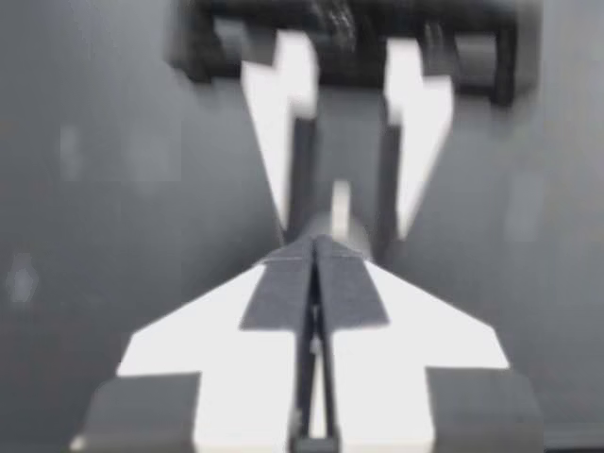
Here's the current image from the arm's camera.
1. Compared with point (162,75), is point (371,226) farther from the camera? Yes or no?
No
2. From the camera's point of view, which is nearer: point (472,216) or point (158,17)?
point (472,216)
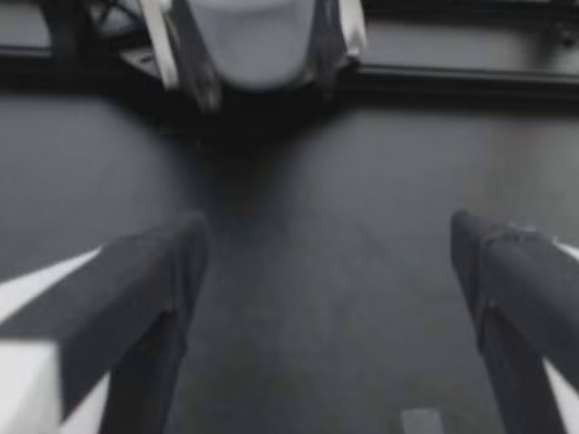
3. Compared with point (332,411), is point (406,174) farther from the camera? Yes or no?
Yes
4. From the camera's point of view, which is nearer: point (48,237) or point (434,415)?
point (434,415)
